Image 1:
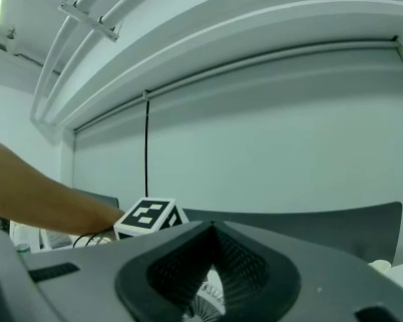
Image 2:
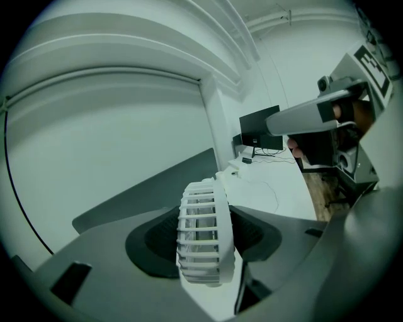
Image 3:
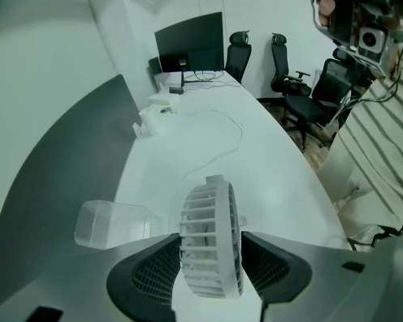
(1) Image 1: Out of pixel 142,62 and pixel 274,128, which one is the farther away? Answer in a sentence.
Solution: When pixel 142,62 and pixel 274,128 are compared by camera distance, the farther is pixel 142,62.
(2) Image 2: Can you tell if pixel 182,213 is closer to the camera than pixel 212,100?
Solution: yes
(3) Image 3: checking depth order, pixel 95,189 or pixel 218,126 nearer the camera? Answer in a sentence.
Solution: Between pixel 95,189 and pixel 218,126, the one more in the foreground is pixel 95,189.
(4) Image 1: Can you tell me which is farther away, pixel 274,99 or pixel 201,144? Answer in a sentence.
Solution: Of pixel 274,99 and pixel 201,144, the more distant from the viewpoint is pixel 201,144.
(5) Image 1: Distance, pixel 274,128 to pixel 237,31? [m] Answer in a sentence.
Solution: The 3D distance between pixel 274,128 and pixel 237,31 comes to 0.504 m.
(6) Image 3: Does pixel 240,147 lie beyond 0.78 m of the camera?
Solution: no
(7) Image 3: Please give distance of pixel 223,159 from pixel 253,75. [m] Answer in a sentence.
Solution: A straight line from pixel 223,159 to pixel 253,75 would be 1.987 m long.
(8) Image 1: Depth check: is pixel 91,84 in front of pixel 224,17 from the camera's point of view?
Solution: no
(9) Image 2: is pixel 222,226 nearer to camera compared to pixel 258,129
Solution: yes
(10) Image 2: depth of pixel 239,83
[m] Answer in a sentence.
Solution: The distance from the camera to pixel 239,83 is 1.455 m.
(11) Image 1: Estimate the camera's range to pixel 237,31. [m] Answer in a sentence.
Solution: The camera sees pixel 237,31 at a depth of 0.559 m.
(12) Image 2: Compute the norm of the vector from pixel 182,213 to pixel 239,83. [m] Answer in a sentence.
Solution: The distance from pixel 182,213 to pixel 239,83 is 2.151 m.
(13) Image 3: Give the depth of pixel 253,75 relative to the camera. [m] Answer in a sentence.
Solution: Pixel 253,75 has a depth from the camera of 1.629 m.
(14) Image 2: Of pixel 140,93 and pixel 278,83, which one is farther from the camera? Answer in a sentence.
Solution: Between pixel 278,83 and pixel 140,93, the more distant from the lens is pixel 278,83.
